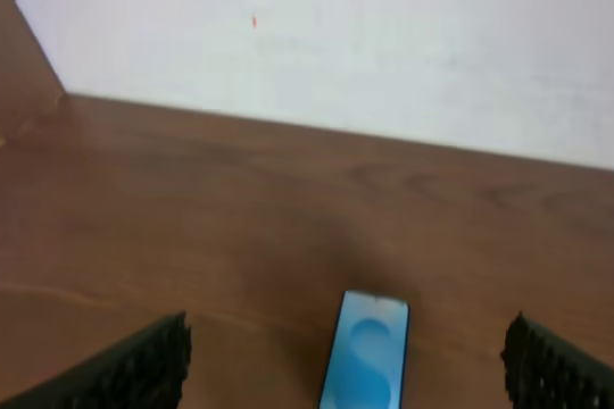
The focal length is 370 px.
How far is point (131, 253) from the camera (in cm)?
43.6
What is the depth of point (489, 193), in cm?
55.0
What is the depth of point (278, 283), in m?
0.425
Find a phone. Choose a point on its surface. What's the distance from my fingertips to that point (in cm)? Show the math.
Where the fingertips would meet: at (347, 335), depth ≈ 9.5 cm
Phone: at (367, 362), depth ≈ 36.4 cm
Ahead = object depth - fingertip depth = 36.4 - 9.5 = 26.9 cm
Right of the fingertips ≈ 1.8 cm
Down from the fingertips ≈ 12.3 cm
Distance = √(ahead² + right² + down²) = √(26.9² + 1.8² + 12.3²) = 29.6 cm
